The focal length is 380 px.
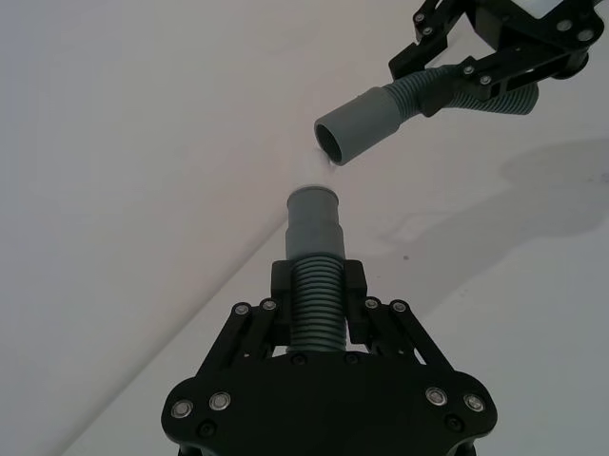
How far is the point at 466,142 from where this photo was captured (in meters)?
0.465

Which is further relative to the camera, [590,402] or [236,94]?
[236,94]

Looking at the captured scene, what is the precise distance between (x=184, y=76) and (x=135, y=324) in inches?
9.30

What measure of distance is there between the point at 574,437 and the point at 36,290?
36.7 cm

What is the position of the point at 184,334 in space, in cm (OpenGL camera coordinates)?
(-11.2, -9.8, -34.9)

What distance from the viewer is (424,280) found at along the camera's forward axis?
0.302 m

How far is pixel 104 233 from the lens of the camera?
318 millimetres

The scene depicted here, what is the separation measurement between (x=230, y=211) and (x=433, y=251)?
0.217 metres

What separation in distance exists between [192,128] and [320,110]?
0.189m

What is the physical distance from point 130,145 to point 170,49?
94mm

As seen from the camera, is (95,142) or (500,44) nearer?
(500,44)

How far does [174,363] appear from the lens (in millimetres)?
325

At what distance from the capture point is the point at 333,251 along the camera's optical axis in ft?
0.512

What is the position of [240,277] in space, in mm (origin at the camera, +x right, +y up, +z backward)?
(-65, -49, -383)

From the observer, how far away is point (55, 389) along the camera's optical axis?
31.0 cm

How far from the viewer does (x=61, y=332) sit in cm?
30.7

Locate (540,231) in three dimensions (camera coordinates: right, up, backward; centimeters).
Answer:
(20.2, -0.1, -31.5)

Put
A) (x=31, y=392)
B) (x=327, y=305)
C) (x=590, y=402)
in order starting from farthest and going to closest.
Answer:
1. (x=31, y=392)
2. (x=590, y=402)
3. (x=327, y=305)

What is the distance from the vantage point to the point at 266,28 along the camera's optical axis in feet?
1.349

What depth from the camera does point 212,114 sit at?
1.240ft

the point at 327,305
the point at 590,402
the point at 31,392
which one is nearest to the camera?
the point at 327,305

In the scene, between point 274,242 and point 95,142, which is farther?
point 274,242

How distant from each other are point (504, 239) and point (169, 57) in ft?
1.097
